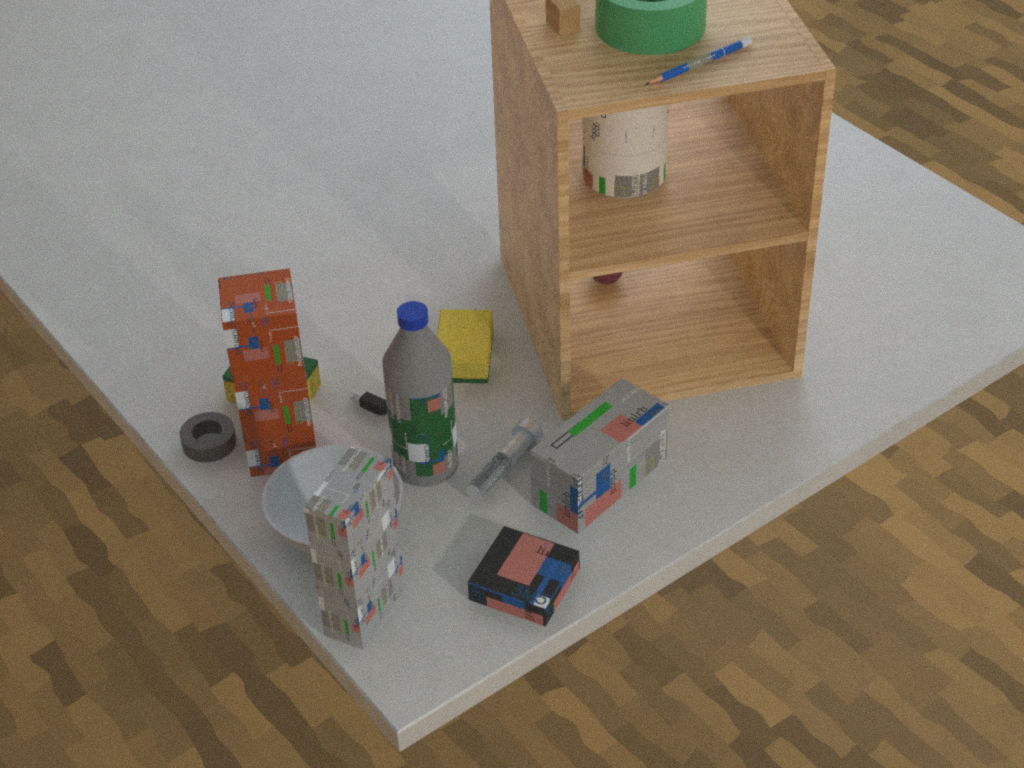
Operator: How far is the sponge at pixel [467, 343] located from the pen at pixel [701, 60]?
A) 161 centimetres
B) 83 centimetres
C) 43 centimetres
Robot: C)
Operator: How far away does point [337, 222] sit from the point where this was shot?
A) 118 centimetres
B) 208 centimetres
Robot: B)
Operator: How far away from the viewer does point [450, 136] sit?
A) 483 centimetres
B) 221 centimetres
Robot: B)
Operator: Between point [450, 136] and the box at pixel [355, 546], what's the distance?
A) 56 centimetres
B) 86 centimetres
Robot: B)
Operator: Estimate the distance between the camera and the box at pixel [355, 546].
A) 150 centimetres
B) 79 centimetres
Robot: A)
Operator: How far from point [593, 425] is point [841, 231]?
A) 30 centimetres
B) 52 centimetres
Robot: B)
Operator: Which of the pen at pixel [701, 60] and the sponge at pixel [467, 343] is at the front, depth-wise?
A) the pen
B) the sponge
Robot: A)
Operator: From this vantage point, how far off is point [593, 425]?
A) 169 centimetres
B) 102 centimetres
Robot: A)
